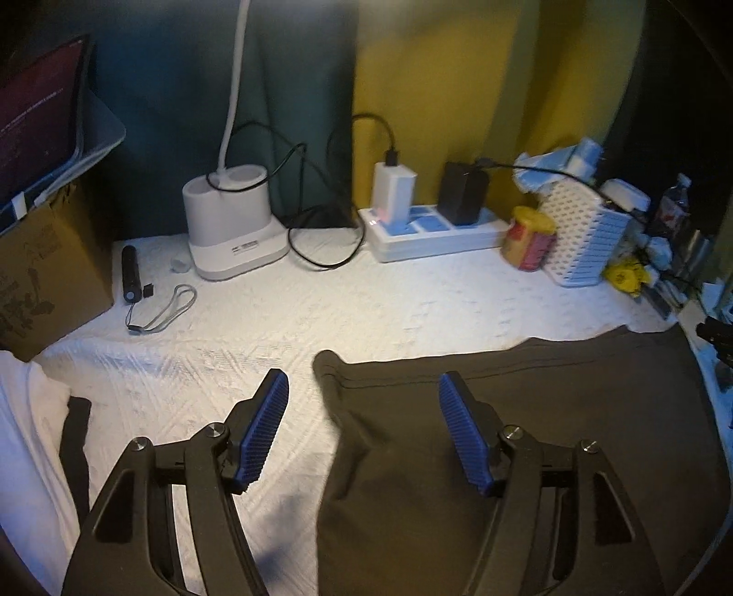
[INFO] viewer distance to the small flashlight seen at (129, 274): 20.2 cm
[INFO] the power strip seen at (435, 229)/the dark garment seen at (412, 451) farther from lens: the power strip
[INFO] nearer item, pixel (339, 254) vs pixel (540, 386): pixel (540, 386)
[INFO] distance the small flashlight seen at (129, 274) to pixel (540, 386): 36.8 cm
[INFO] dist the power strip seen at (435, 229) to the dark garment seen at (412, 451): 22.2 cm
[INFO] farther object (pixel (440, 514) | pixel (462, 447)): pixel (440, 514)
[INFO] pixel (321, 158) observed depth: 26.2 cm
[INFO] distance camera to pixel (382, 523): 11.0 cm
